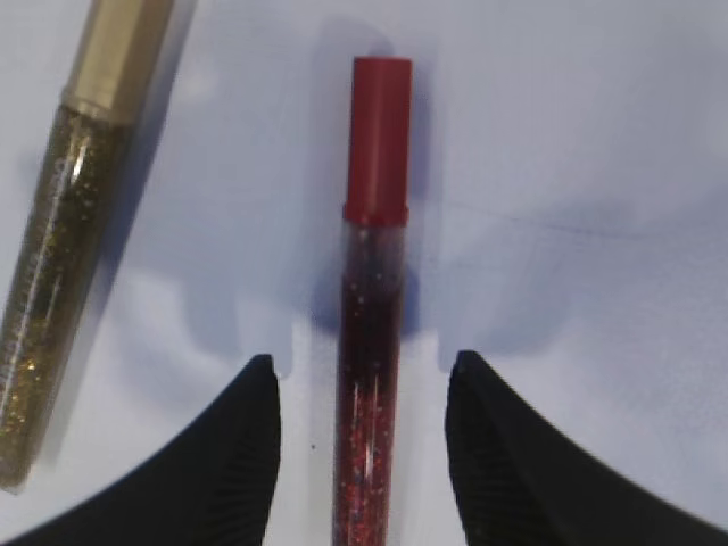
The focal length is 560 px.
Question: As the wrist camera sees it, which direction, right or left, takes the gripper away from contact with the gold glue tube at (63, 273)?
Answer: right

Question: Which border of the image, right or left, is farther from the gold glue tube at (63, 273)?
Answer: right

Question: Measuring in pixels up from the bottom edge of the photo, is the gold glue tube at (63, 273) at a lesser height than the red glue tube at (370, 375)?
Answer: no

